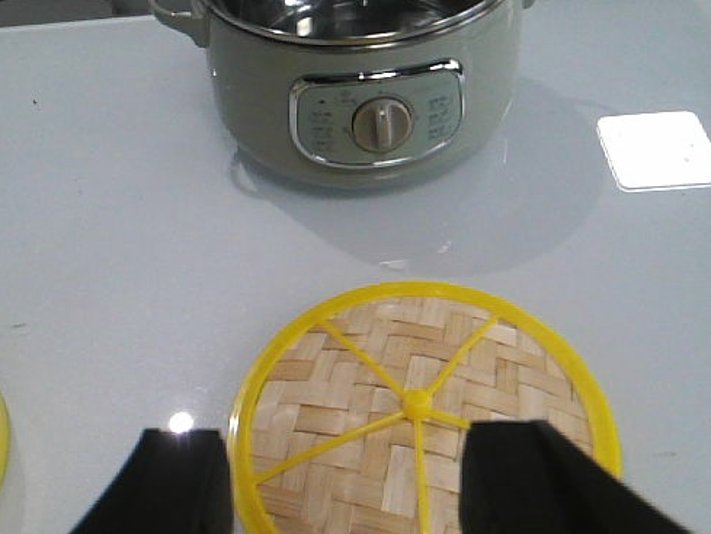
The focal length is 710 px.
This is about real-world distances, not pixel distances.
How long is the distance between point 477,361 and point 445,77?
7.45 inches

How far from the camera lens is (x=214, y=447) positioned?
10.2cm

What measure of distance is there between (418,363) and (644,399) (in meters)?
0.143

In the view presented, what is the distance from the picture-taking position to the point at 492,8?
1.580 feet

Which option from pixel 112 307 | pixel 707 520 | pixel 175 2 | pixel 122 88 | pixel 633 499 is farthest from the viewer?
pixel 122 88

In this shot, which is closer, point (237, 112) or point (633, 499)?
point (633, 499)

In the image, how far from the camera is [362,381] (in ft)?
1.383

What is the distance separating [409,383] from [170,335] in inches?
6.99

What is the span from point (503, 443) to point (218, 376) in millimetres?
382

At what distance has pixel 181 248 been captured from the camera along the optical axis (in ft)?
1.781

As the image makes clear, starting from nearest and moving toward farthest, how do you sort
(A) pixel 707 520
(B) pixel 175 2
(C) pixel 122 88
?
1. (A) pixel 707 520
2. (B) pixel 175 2
3. (C) pixel 122 88

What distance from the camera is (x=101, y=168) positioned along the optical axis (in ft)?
1.990

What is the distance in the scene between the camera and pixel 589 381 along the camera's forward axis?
0.431 metres

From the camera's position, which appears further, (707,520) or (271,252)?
(271,252)

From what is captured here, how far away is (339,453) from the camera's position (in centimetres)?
39.6

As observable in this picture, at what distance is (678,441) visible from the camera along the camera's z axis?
427 millimetres

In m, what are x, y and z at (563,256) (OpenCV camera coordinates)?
(0.149, -0.007, 0.522)

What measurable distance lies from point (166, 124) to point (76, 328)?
225 millimetres

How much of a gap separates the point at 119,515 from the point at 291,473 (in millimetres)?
322

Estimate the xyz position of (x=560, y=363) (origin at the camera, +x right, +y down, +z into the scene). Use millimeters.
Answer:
(124, 58, 438)

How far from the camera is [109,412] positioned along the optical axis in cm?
45.4

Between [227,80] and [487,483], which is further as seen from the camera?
[227,80]

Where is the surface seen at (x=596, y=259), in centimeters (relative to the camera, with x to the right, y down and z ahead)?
(17.1, -0.5, 51.9)
